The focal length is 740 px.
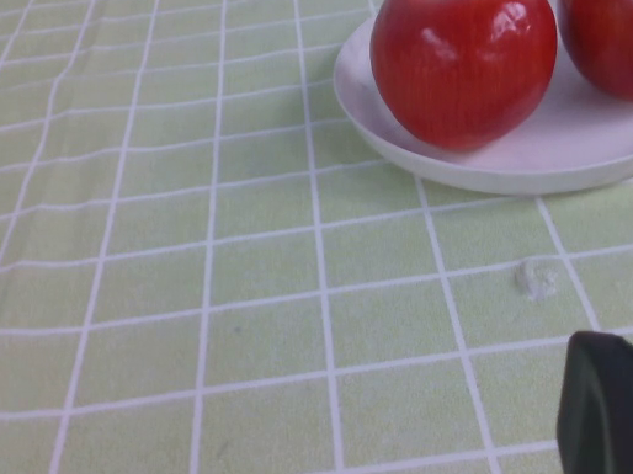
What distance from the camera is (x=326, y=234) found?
12.79 inches

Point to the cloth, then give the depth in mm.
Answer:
(535, 280), 289 mm

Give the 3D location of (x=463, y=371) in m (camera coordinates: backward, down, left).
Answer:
(-0.263, 0.048, -0.052)

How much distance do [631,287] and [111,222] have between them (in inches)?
8.94

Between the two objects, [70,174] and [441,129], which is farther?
[70,174]

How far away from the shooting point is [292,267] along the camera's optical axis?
12.35 inches

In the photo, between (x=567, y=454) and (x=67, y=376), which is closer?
(x=567, y=454)

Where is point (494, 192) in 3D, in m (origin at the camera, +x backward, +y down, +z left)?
(-0.320, -0.019, -0.077)

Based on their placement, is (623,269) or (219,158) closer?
(623,269)

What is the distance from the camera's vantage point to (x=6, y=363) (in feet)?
0.97

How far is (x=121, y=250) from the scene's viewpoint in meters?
0.34

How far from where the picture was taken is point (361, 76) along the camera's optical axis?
397mm

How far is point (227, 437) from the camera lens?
10.15 inches

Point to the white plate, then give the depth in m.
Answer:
[528, 160], 0.339 m

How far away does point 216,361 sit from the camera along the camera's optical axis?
0.928 ft

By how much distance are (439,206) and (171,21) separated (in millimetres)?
258

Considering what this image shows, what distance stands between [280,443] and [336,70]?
0.682ft

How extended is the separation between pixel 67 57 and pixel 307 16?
153 millimetres

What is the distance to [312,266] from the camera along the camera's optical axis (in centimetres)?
31.3
